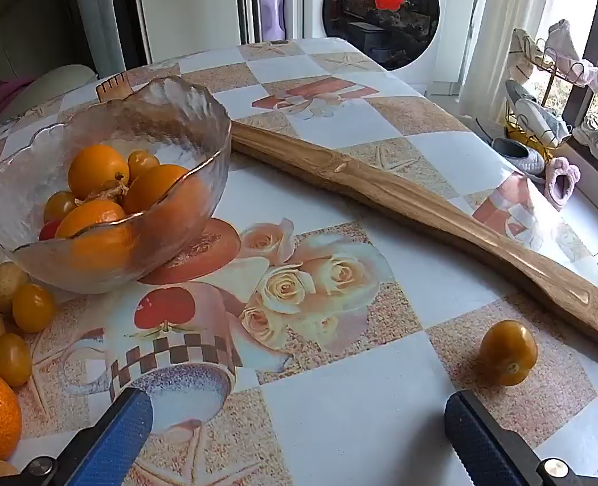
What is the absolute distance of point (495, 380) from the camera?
0.361 ft

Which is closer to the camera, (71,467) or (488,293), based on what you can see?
(71,467)

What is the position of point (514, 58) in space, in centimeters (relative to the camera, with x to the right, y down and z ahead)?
(87.7, -79.8, 111.3)

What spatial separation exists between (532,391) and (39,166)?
0.866ft

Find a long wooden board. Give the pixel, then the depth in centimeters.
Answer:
[437,220], 15.6 centimeters

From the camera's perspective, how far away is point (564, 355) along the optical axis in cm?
11.6

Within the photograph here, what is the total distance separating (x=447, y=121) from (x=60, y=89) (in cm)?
66.8

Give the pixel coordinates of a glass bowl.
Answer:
(179, 129)

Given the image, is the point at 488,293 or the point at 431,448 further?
the point at 488,293

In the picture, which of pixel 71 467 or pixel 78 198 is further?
pixel 78 198

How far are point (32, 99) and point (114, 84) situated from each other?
45.9 cm

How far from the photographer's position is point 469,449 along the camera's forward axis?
0.08 meters

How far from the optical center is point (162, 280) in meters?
0.14

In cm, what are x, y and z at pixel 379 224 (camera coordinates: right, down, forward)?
(3.9, -1.0, 16.8)

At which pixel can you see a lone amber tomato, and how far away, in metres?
(510, 351), 0.103 metres

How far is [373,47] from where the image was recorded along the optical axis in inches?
47.25

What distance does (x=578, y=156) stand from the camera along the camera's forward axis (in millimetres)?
1124

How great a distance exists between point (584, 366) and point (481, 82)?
64.16 inches

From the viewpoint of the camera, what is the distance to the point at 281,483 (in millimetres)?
90

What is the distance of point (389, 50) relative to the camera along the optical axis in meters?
1.23
